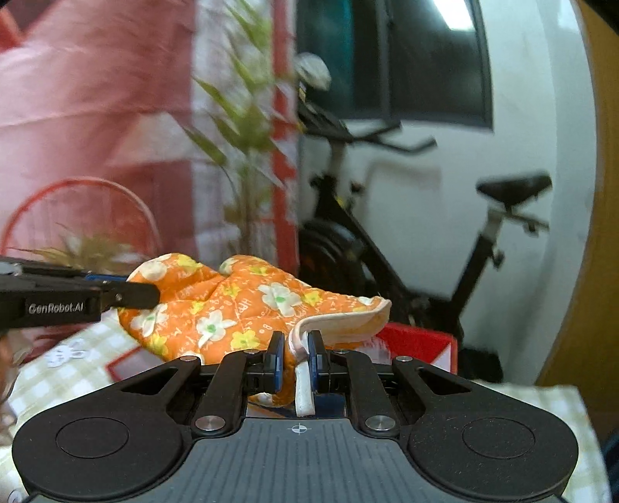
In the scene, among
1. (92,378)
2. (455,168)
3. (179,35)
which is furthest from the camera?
(455,168)

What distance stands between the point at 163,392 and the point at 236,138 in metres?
0.813

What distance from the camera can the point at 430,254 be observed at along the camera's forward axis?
1.124 m

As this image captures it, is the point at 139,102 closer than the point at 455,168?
Yes

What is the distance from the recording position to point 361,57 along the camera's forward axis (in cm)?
120.0

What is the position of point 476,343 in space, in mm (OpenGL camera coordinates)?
(783, -315, -1061)

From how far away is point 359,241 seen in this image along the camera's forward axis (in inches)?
40.38

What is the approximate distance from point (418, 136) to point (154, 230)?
1.033 metres

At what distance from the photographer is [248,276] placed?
228 millimetres

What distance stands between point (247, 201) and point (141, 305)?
2.307 feet

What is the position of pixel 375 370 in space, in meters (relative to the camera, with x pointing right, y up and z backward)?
(0.023, -0.030, -0.081)

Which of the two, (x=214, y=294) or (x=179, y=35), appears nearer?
(x=214, y=294)

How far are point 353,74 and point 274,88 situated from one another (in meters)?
0.773

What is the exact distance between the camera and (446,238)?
1063mm

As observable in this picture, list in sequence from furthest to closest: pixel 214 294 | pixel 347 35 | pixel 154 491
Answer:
pixel 347 35
pixel 214 294
pixel 154 491

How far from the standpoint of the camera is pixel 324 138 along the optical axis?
777 millimetres

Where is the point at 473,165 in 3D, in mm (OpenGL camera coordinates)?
(683, 408, -914)

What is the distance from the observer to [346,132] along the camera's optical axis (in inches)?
28.14

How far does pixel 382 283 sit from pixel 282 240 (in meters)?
0.384

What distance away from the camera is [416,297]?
0.801 meters

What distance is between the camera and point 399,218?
117.4cm

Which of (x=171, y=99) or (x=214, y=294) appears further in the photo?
(x=171, y=99)

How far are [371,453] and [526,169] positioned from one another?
118.6 centimetres
